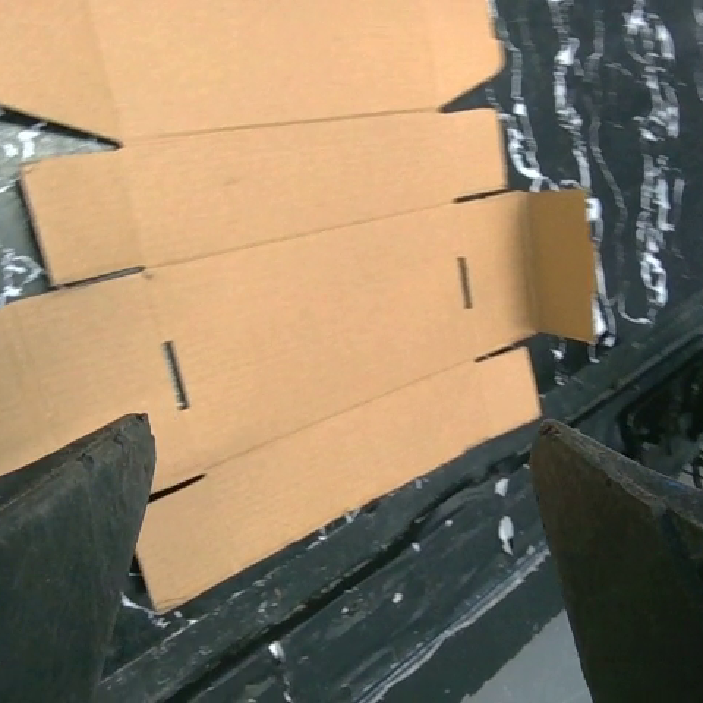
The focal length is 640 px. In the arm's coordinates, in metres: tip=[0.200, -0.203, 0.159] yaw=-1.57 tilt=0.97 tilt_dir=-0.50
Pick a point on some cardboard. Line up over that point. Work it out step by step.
Cardboard: at (295, 296)
Spot straight below the gripper: (149, 381)
Gap right in the image ≈ 0.070 m
Gap up in the image ≈ 0.036 m
Image right, in the arm's axes = (cos(yaw), sin(yaw)) = (cos(-1.57), sin(-1.57)) = (0.001, -1.000)
Image up, in the arm's axes = (-sin(yaw), cos(yaw)) = (1.000, 0.001)
Move = gap right × image right + gap up × image up = 0.070 × (0.001, -1.000) + 0.036 × (1.000, 0.001) = (0.036, -0.070) m
Goal = tip + move = (0.200, -0.203) + (0.036, -0.070) = (0.236, -0.273) m
Distance to move = √(0.036² + (-0.070)²) = 0.079 m
Lined up already (within 0.02 m)? 0.079 ≥ 0.02, so no
